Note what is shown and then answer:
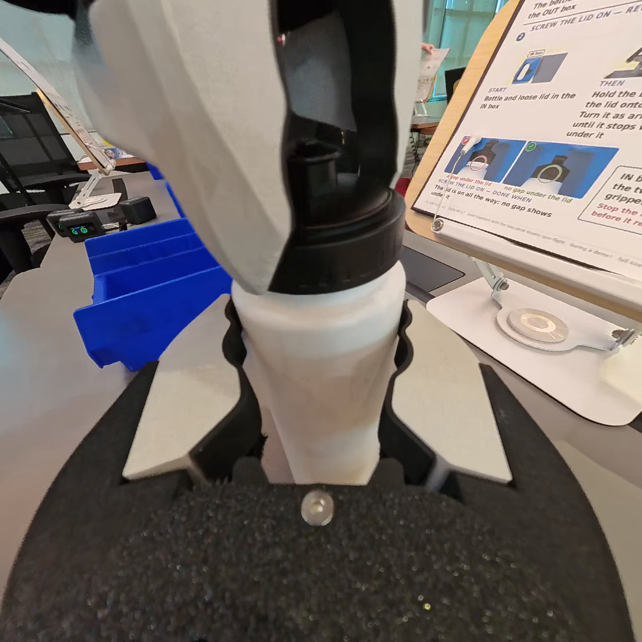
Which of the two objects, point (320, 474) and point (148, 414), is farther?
point (320, 474)

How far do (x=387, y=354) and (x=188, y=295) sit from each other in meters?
0.256

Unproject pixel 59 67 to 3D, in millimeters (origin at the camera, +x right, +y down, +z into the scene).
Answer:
(-3125, -3034, 3217)

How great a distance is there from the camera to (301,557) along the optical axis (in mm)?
43

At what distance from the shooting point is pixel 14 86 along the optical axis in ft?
10.353

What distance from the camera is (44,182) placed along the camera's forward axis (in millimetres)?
1109

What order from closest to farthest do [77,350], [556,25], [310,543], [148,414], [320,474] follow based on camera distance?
[310,543] < [148,414] < [320,474] < [556,25] < [77,350]

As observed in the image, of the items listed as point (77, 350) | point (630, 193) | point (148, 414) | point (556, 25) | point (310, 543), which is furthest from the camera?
point (77, 350)

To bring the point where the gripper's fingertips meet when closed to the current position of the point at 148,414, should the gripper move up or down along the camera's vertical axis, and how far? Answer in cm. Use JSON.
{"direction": "down", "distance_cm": 3.4}

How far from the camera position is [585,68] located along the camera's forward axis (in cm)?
21.1

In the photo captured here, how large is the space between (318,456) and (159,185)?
1.430 meters

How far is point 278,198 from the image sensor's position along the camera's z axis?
5.9 cm

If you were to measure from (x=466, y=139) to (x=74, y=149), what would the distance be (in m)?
3.916

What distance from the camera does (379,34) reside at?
7.9cm

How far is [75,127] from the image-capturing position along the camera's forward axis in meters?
0.819

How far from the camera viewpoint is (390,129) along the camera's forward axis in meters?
0.094

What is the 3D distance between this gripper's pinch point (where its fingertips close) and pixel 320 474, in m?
0.101

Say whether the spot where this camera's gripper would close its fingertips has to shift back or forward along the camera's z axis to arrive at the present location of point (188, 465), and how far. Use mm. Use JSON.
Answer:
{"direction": "back", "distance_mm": 83}

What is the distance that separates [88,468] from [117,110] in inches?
3.13

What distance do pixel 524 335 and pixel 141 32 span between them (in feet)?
1.291

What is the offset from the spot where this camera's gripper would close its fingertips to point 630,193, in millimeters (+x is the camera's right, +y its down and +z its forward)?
(216, -78, 45)

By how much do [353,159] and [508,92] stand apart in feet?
0.855

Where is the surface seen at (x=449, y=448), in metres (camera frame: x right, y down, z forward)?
(0.030, 0.030, 0.063)

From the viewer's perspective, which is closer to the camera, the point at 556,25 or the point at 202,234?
the point at 202,234

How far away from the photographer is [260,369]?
0.122 metres

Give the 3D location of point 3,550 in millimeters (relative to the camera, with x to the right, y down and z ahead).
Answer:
(-228, 165, 193)
